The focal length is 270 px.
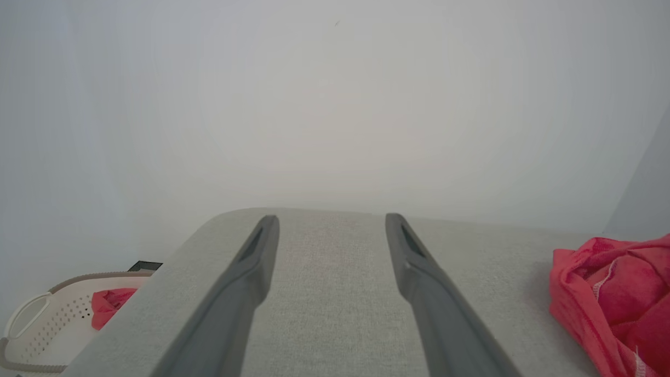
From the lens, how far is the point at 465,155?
62.5 centimetres

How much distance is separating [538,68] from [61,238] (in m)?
1.11

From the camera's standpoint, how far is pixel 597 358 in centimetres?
22.6

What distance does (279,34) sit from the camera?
1.738ft

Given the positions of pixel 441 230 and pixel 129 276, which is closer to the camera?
pixel 441 230

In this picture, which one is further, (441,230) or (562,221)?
(562,221)

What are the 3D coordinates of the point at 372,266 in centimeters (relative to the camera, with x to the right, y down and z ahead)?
(4.9, 10.0, 35.4)

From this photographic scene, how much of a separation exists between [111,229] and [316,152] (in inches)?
24.81

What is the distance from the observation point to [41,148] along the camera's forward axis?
0.53 metres

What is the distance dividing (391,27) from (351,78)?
122 millimetres

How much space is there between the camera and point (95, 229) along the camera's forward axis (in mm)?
692

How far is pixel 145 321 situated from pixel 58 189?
520 millimetres

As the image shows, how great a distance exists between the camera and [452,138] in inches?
23.93

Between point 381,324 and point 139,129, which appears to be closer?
point 381,324

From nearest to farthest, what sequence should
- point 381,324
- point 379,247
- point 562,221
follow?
point 381,324, point 379,247, point 562,221

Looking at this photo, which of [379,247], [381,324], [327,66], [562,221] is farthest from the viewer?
[562,221]

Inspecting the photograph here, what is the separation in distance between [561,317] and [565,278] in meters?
0.04

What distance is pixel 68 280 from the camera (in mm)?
604

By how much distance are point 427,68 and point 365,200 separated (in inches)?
13.08

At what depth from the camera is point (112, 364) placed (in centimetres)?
24.8

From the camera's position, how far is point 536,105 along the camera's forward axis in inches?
22.32

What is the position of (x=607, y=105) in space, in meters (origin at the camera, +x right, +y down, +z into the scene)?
(0.603, -0.183, 0.558)

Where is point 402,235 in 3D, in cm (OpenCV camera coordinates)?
(2.2, 1.5, 8.8)
